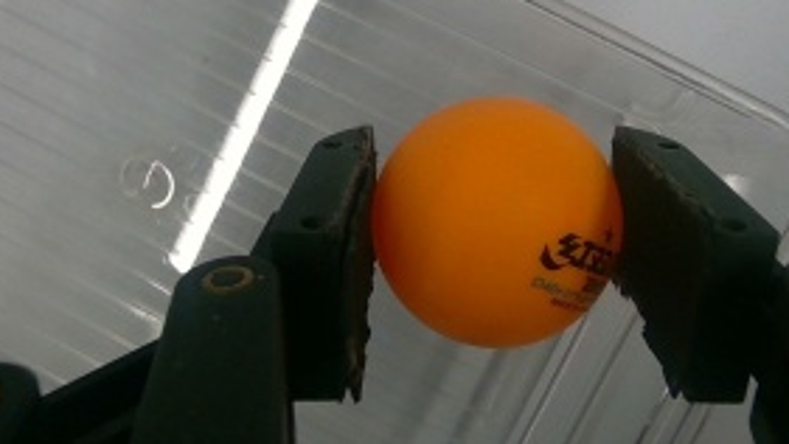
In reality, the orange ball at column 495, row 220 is 3.5 cm wide.
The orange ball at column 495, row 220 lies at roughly 7.8 cm from the camera.
